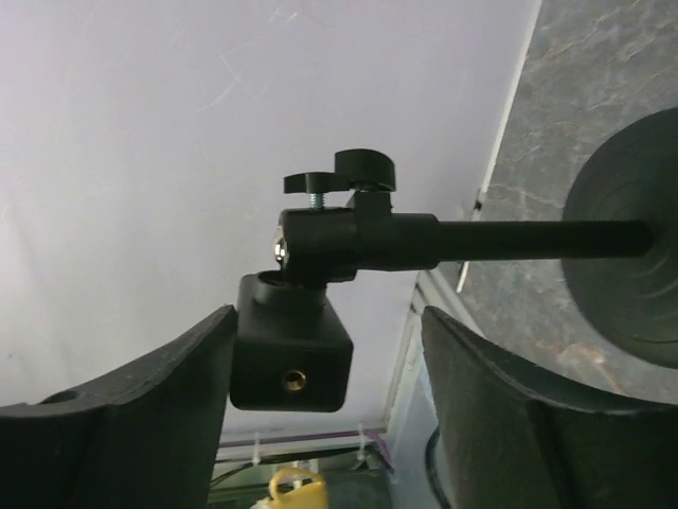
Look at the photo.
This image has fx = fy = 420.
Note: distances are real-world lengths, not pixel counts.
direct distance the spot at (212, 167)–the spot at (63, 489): 33.1 centimeters
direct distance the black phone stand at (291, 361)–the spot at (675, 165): 17.0 centimeters
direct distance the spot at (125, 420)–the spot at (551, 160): 27.2 centimeters
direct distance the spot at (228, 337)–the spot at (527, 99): 26.4 centimeters
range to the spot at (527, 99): 28.3 centimeters
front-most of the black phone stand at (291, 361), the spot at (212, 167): the black phone stand at (291, 361)
